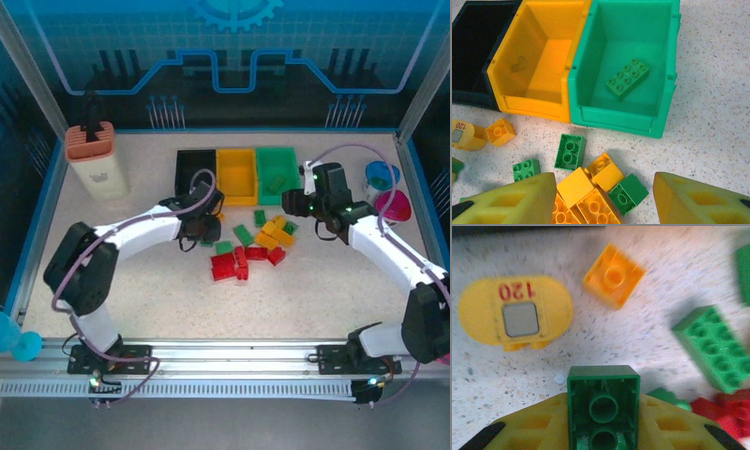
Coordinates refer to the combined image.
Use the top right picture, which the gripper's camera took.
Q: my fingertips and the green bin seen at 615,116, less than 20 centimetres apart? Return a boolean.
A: True
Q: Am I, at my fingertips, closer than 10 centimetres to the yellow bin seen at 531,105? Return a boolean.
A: False
